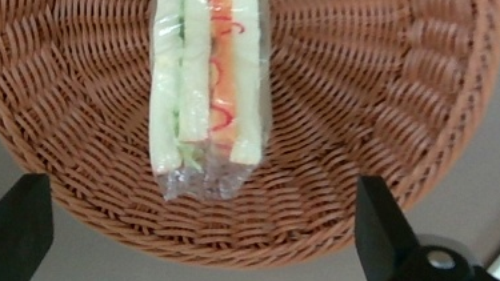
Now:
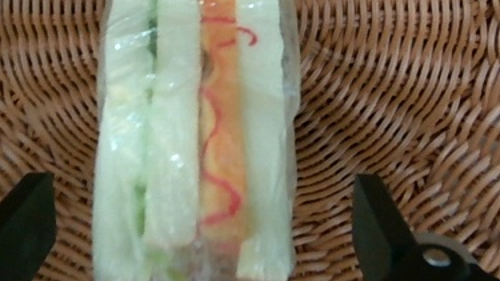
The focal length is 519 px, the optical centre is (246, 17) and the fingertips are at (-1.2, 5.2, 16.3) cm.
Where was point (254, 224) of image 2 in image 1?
[240, 132]
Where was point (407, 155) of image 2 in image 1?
[357, 118]
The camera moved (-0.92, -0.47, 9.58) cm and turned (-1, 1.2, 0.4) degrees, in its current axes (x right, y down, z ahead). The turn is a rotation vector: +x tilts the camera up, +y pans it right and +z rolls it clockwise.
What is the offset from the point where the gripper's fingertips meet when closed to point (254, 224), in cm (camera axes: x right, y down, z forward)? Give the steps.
In image 1: (240, 132)
Lens distortion: small
Without the rotation = (240, 132) rotated by (1, -1.2, -0.4) degrees = (230, 123)
Disparity in y = 123 - 224 = -101 px
Pixels from centre = 123 - 17 = 106 px
Depth = (focal length * move down - pixels from centre * move ahead) / disparity = (519 * (-0.47) - 106 * 9.58) / (-101) = (-243.93 - 1015.48) / (-101) = -1259.41 / (-101) = 12.5 cm
Right of the camera = (x - centre x) * depth / focal length = (254 - 246) * 12.5 / 519 = 0.2 cm
Down from the camera = (y - centre y) * depth / focal length = (224 - 17) * 12.5 / 519 = 5.0 cm
From the fingertips = (right, down, depth) - fingertips = (0.2, 5.0, 12.5) - (-1.2, 5.2, 16.3) = (1.4, -0.2, -3.8) cm
Would the fingertips close on that exact spot? maybe
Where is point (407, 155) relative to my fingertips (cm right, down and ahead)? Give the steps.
In image 1: (357, 118)
Lens distortion: small
Without the rotation = (357, 118) rotated by (1, -1.2, -0.4) degrees = (346, 107)
Disparity in x = 346 - 407 = -61 px
Pixels from centre = 346 - 246 = 100 px
Depth = (focal length * move right - pixels from centre * move ahead) / disparity = (519 * (-0.92) - 100 * 9.58) / (-61) = (-477.48 - 958) / (-61) = -1435.48 / (-61) = 23.5 cm
Right of the camera = (x - centre x) * depth / focal length = (407 - 246) * 23.5 / 519 = 7.3 cm
Down from the camera = (y - centre y) * depth / focal length = (155 - 17) * 23.5 / 519 = 6.2 cm
From the fingertips = (right, down, depth) - fingertips = (7.3, 6.2, 23.5) - (-1.2, 5.2, 16.3) = (8.5, 1.0, 7.2) cm
Would the fingertips close on that exact spot? no
